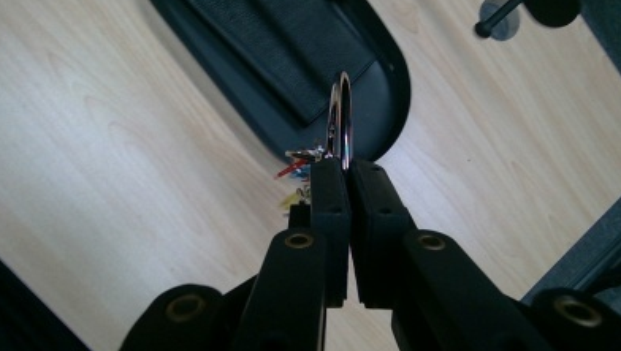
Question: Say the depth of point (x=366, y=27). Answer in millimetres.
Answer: 333 millimeters

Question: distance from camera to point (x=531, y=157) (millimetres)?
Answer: 372 millimeters

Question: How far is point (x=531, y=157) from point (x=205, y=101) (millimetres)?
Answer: 347 millimeters

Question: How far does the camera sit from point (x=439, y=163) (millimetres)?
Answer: 354 millimeters

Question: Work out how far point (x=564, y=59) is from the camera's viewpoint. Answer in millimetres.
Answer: 378 millimeters

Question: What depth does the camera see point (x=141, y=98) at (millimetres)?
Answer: 307 millimeters

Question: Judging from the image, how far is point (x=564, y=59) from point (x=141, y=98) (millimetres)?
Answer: 445 millimeters

